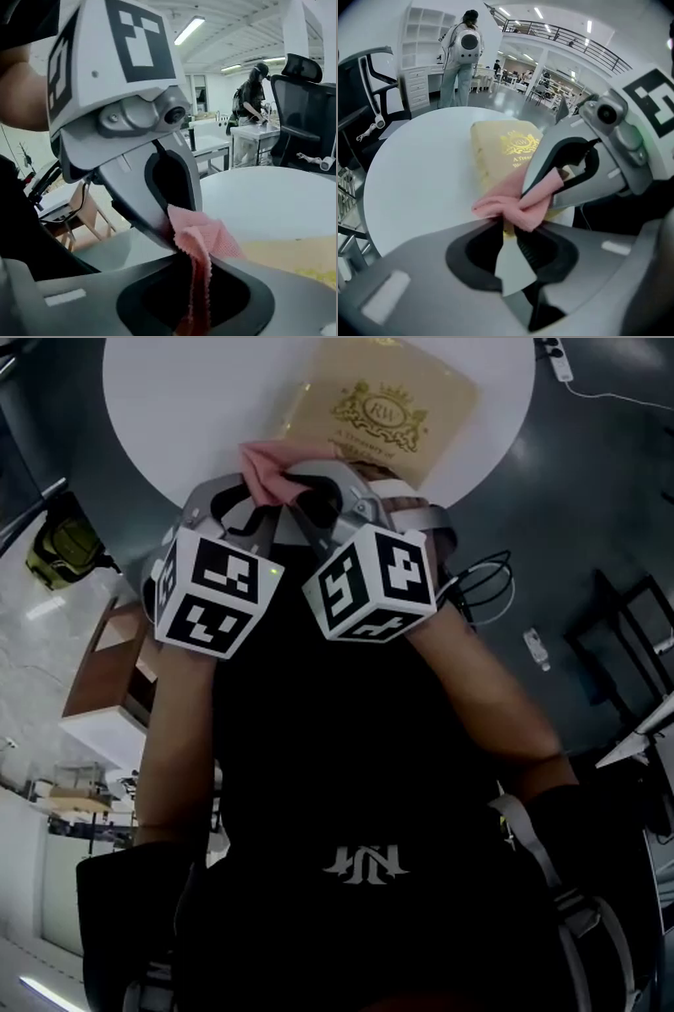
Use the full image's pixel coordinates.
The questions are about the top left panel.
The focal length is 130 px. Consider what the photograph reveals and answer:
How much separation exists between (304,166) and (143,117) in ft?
3.32

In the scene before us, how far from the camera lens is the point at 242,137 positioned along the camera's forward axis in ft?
4.30

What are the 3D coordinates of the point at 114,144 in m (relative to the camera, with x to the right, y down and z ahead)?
(-0.045, -0.020, 0.109)

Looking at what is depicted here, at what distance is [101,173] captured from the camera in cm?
10.2

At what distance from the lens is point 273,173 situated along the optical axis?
0.25m

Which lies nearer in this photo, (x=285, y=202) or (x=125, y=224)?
(x=285, y=202)

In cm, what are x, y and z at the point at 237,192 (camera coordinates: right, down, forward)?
(13.9, 4.8, 22.8)

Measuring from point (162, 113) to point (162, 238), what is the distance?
0.374 ft

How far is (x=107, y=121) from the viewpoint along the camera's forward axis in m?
0.10

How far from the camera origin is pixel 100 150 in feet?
0.33

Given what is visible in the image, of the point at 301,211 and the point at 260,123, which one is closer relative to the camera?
the point at 301,211

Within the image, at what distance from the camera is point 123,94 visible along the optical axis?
8.6cm

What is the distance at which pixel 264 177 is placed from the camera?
0.24 metres

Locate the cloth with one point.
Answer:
(198, 239)

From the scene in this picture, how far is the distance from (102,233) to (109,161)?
1.47 meters

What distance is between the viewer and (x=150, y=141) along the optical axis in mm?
127

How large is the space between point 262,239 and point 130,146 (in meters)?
0.20

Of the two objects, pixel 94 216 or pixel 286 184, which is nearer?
pixel 286 184
